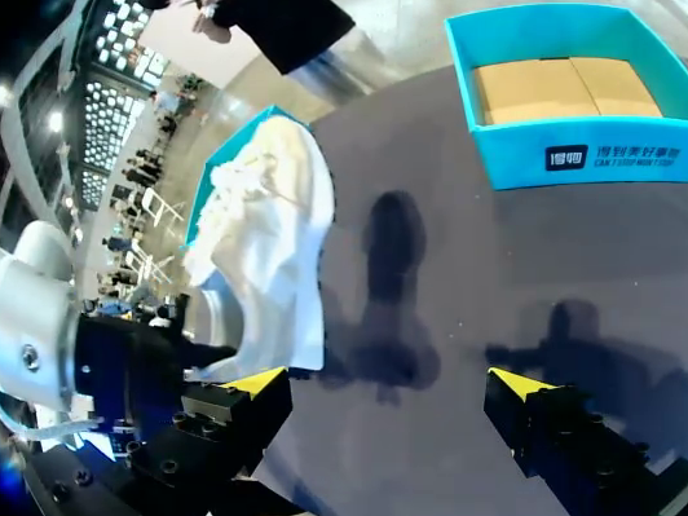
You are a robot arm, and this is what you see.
### How far is it from the shoe at pixel (268, 241) over to the spot at pixel (194, 131) in centimeters? Return JSON.
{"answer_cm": 670.2}

### What is the distance between the spot at pixel (251, 132) and the spot at pixel (313, 230), measured point to point in centimeters? Return JSON.
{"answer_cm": 56.2}

### Estimate the distance between the camera and the spot at pixel (251, 132). I need it in centimeters. Return JSON.
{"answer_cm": 65.9}

### From where this photo was taken, how far away is the shoe at pixel (268, 241) in centimeters? Return JSON.
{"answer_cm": 23.0}

### From the camera, how far is the spot at pixel (506, 338) in centimeters? Return JSON.
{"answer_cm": 29.4}

### Please verify whether the lens is less than 50 cm from the spot at pixel (313, 230). Return JSON.
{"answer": true}

### What depth does the camera see the spot at pixel (378, 391) at in centimeters? Return JSON.
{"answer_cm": 39.3}

### distance the spot at pixel (506, 338) and the spot at pixel (536, 203)
I need it in centimeters. Return JSON.
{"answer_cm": 19.2}

